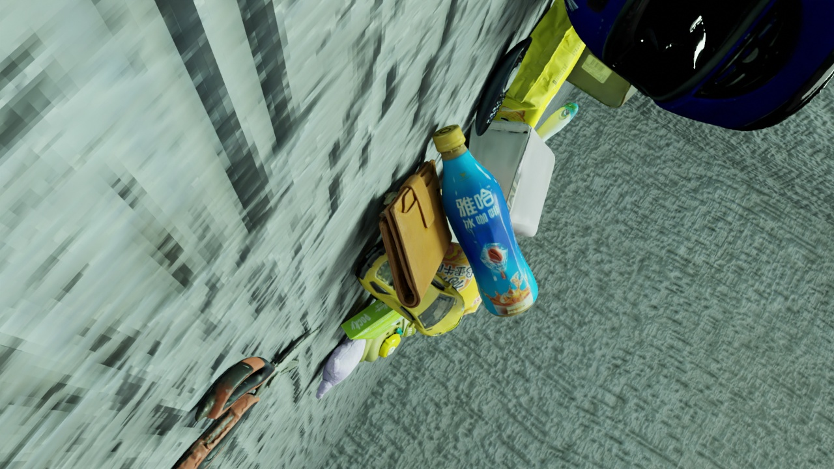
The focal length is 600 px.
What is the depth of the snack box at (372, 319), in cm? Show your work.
Opposite edges: (348, 338), (391, 308)
Physical span ≈ 7.5 cm
Span in pixels = √((391 − 348)² + (338 − 308)²) = 52 px
Depth = focal length × physical span ÷ span in pixels = 600 × 7.5 ÷ 52 = 86.5 cm
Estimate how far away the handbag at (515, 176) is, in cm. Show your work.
Opposite edges: (473, 127), (533, 236)
Physical span ≈ 18.1 cm
Span in pixels = √((533 − 473)² + (236 − 127)²) = 124 px
Depth = focal length × physical span ÷ span in pixels = 600 × 18.1 ÷ 124 = 87.6 cm
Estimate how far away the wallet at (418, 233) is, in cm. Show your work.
Opposite edges: (431, 160), (407, 307)
Physical span ≈ 15.1 cm
Span in pixels = √((431 − 407)² + (307 − 160)²) = 149 px
Depth = focal length × physical span ÷ span in pixels = 600 × 15.1 ÷ 149 = 60.8 cm
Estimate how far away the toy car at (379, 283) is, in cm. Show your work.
Opposite edges: (366, 253), (458, 325)
Physical span ≈ 13.0 cm
Span in pixels = √((458 − 366)² + (325 − 253)²) = 117 px
Depth = focal length × physical span ÷ span in pixels = 600 × 13.0 ÷ 117 = 66.7 cm
